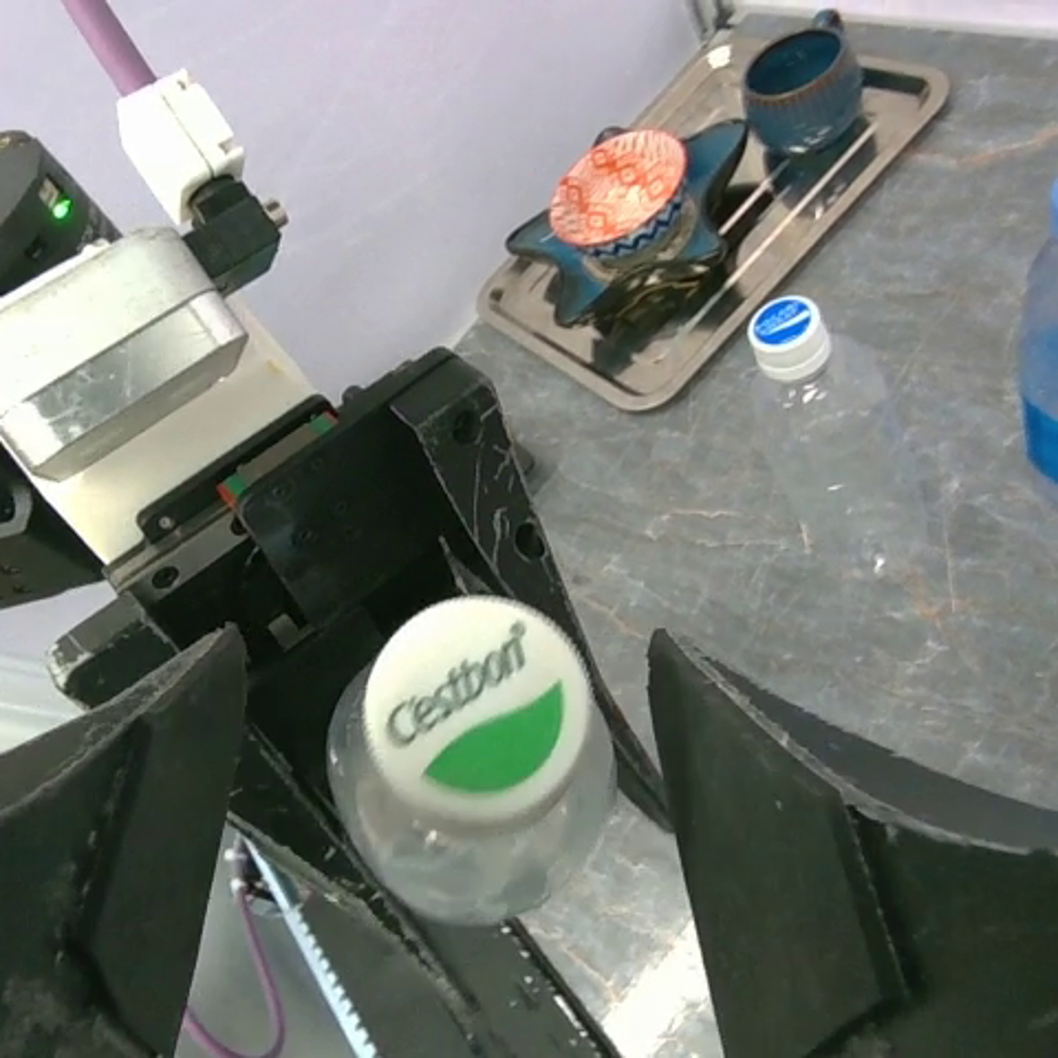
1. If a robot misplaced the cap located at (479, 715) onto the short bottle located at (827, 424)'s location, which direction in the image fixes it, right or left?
left
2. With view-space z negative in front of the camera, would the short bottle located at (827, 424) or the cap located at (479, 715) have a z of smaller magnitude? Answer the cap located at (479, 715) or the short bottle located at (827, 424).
the cap
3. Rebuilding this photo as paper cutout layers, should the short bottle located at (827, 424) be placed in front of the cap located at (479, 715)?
no
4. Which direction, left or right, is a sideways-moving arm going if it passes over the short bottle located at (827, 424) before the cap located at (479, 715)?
left
